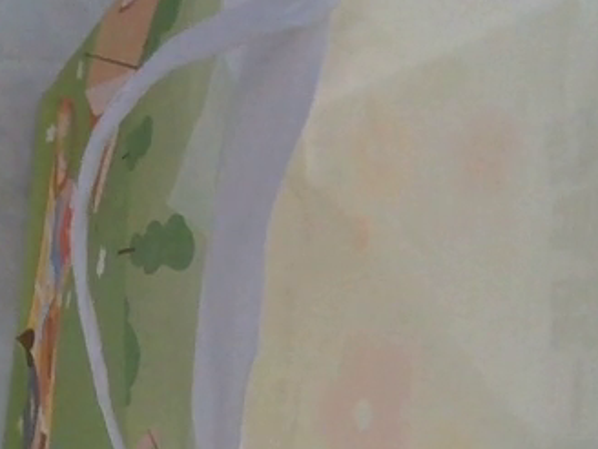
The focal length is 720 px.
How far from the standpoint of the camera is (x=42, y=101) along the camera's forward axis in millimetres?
323

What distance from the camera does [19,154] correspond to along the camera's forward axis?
32.3 cm

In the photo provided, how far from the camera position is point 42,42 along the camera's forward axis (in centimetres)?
33.1

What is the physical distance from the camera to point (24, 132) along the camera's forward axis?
1.066 feet

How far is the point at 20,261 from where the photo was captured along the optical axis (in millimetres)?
320
